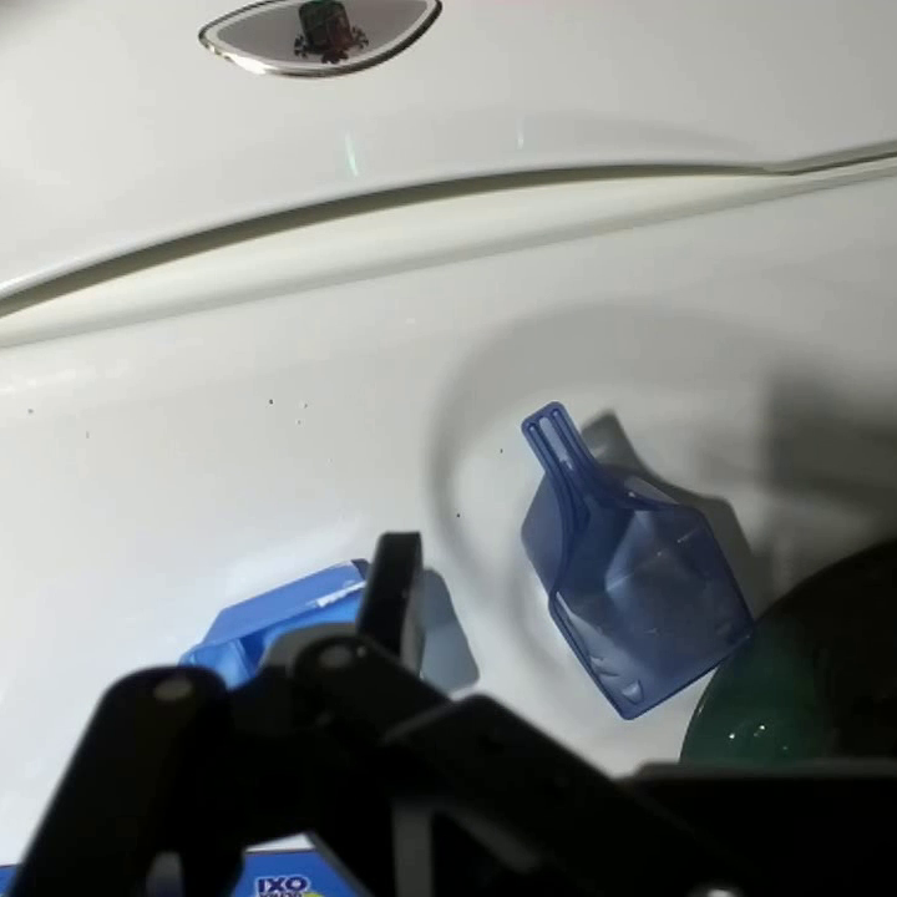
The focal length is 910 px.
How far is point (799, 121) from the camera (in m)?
0.371
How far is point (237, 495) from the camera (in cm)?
35.3
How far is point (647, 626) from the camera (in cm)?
34.1
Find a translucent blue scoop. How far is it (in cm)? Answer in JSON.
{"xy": [624, 552], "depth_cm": 32.9}
